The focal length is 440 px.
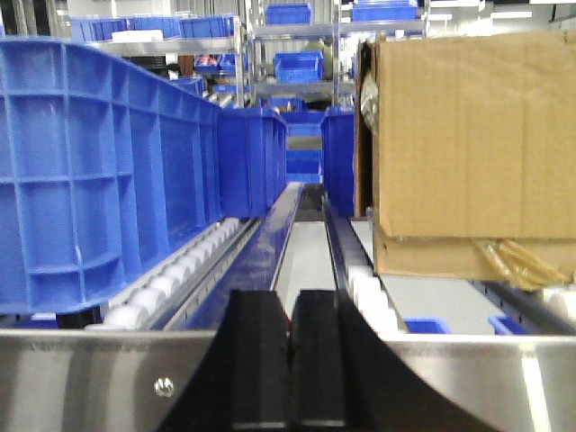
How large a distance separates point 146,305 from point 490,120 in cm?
28.6

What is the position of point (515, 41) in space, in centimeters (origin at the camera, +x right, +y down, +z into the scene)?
(16.8, -11.9, 32.8)

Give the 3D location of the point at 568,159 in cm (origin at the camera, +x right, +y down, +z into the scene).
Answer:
(20.7, -3.3, 32.9)

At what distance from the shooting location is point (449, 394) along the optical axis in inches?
7.66

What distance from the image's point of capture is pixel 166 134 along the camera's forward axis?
1.398ft

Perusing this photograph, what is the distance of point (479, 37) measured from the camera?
1.092 ft

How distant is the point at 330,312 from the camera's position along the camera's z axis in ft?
0.34

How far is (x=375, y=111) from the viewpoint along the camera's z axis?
1.172 ft

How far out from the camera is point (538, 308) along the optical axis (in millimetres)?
325

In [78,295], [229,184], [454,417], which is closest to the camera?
[454,417]

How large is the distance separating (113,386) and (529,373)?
18.4 centimetres

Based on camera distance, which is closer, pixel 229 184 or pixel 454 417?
pixel 454 417

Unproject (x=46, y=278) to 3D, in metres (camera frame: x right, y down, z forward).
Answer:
(-0.143, 0.044, 0.271)

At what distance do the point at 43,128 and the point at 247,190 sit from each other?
1.425ft

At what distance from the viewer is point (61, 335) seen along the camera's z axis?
207 millimetres

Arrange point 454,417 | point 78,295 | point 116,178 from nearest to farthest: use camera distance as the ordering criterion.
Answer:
point 454,417 < point 78,295 < point 116,178

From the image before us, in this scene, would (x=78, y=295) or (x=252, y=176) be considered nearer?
(x=78, y=295)

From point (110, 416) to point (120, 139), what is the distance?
0.636ft

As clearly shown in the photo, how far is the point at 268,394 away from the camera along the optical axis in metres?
0.07

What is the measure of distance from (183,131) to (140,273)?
197 millimetres

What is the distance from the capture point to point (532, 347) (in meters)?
0.20
